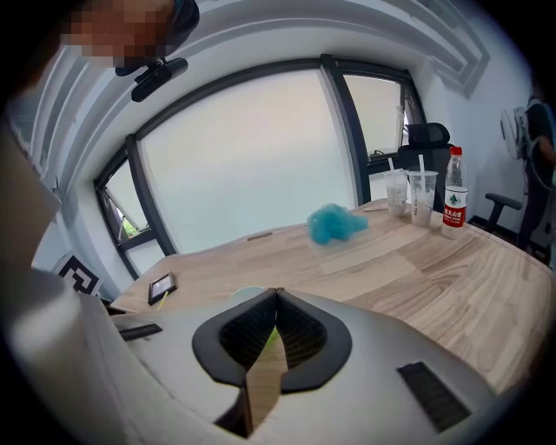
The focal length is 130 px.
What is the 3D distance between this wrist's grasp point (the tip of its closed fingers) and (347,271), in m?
0.217

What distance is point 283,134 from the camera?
2.522 ft

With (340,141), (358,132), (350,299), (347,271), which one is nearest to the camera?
(350,299)

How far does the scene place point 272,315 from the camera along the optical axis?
96 millimetres

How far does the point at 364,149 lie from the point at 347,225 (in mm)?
713

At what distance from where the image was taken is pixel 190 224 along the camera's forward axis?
94.4cm

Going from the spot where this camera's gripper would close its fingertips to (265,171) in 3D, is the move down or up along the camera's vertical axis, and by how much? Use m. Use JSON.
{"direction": "up", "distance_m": 0.396}

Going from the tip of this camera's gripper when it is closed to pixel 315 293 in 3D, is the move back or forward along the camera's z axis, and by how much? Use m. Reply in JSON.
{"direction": "forward", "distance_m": 0.122}

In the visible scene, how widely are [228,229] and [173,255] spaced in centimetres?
42.6

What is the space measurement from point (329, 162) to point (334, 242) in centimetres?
69.7

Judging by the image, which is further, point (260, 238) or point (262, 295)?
point (260, 238)

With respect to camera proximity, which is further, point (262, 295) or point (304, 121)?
point (304, 121)

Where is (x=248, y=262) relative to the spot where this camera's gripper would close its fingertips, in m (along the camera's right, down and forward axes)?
(-0.087, 0.072, 0.296)

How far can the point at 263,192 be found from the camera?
886 millimetres

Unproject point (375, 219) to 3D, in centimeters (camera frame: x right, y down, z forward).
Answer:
(34.8, -1.2, 40.8)

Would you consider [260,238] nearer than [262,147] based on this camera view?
Yes

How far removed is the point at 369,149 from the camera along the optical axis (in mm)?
921

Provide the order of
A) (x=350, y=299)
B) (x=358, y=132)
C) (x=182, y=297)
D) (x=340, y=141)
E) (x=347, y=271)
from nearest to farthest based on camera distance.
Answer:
(x=350, y=299) → (x=347, y=271) → (x=182, y=297) → (x=358, y=132) → (x=340, y=141)

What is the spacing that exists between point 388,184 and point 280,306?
0.506 meters

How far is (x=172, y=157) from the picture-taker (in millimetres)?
774

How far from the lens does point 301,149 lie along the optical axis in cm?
80.4

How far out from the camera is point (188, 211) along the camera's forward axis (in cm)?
91.1

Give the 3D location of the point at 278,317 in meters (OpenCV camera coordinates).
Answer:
(0.000, 0.080, 0.097)

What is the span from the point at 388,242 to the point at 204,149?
109.9 cm

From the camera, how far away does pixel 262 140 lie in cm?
77.8

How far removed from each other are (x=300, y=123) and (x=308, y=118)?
7.4 cm

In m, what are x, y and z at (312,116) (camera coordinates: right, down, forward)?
(0.228, -0.717, 0.732)
